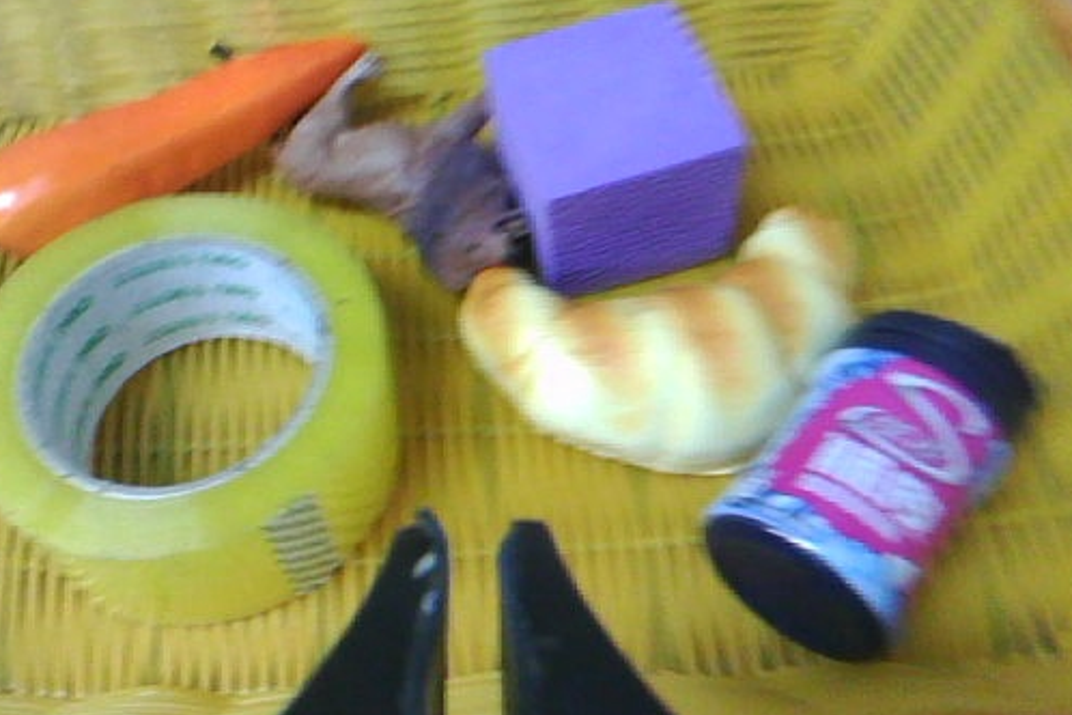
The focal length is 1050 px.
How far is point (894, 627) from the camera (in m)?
0.227
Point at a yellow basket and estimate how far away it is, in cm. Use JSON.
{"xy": [935, 93], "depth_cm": 34.5}
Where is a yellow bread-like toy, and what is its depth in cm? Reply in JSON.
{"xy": [672, 380], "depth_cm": 27.4}
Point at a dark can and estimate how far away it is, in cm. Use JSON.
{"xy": [825, 535], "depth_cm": 23.2}
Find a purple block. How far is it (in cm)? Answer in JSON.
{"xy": [625, 143], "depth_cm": 29.6}
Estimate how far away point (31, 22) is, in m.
0.380
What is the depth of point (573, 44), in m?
0.318
